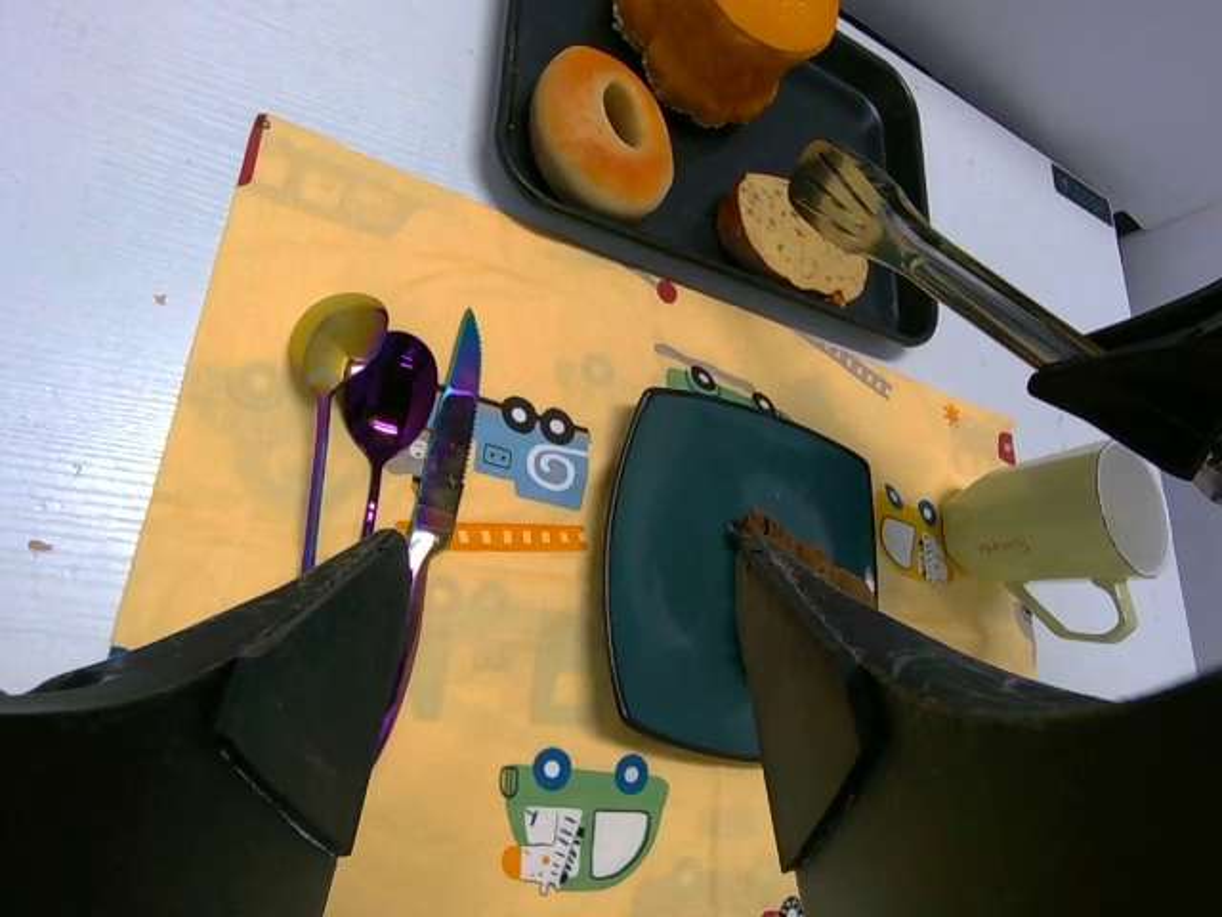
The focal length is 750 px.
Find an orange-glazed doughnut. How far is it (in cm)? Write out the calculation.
Position in the image: (602, 130)
Edges: (540, 77), (662, 199)
Apparent size = √((662 - 540)² + (199 - 77)²) = 173 px
Physical size ≈ 8.8 cm
Distance from the camera = focal length · physical size / apparent size = 750 · 8.8 / 173 = 38.2 cm
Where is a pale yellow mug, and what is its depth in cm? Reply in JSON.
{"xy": [1041, 526], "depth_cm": 44.4}
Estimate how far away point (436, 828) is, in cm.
30.6
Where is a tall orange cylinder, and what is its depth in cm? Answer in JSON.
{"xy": [736, 39], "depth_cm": 40.8}
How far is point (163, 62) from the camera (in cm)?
31.8
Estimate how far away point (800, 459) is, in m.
0.43
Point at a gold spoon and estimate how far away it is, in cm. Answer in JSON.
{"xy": [329, 344], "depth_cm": 30.9}
